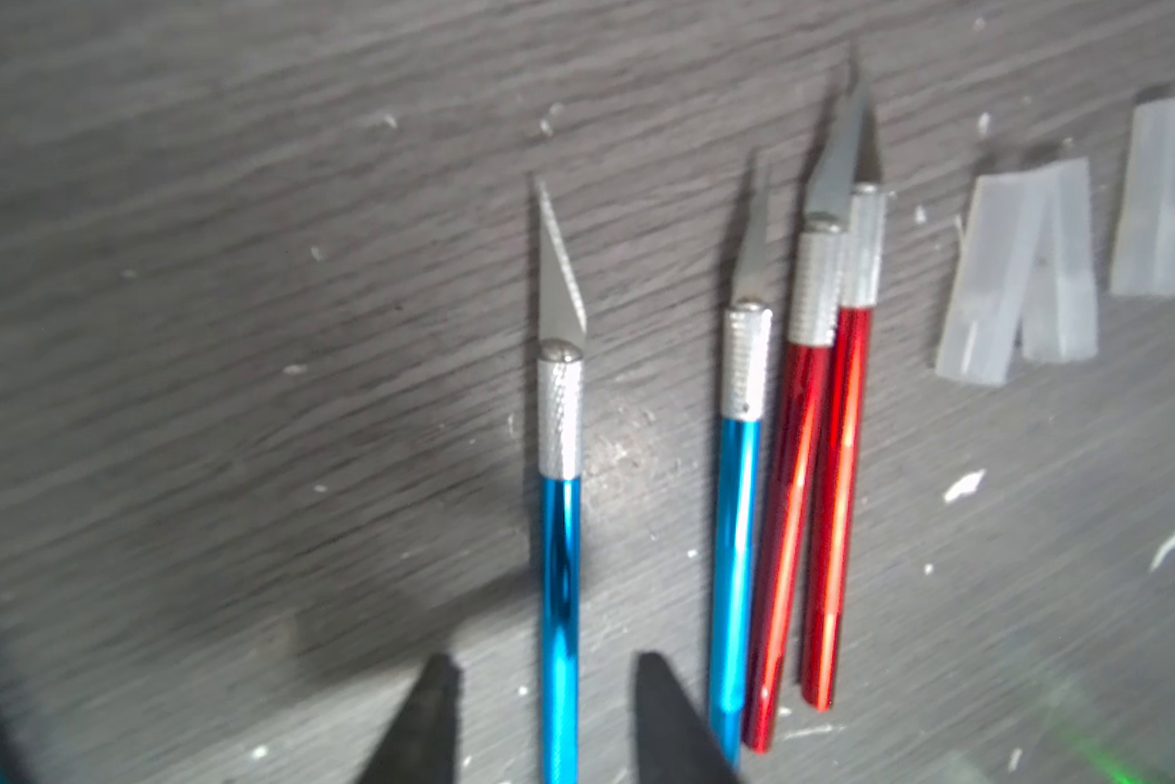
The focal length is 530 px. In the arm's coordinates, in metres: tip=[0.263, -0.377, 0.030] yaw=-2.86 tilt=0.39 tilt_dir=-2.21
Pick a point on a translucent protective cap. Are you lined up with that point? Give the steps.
Translucent protective cap: at (1153, 242)
Where the gripper would land: (515, 642)
Gap right in the image: about 0.149 m
Gap up in the image: about 0.072 m
Image right, in the arm's axes = (cos(yaw), sin(yaw)) = (cos(-2.86), sin(-2.86)) = (-0.961, -0.278)
Image up, in the arm's axes = (-sin(yaw), cos(yaw)) = (0.278, -0.961)
Move = gap right * image right + gap up * image up = 0.149 * (-0.961, -0.278) + 0.072 * (0.278, -0.961) = (-0.123, -0.111) m
Goal = tip + move = (0.263, -0.377) + (-0.123, -0.111) = (0.140, -0.488) m
Length of the move = sqrt((-0.123)^2 + (-0.111)^2) = 0.166 m
Lined up (within 0.02 m)? 0.166 >= 0.02, so no
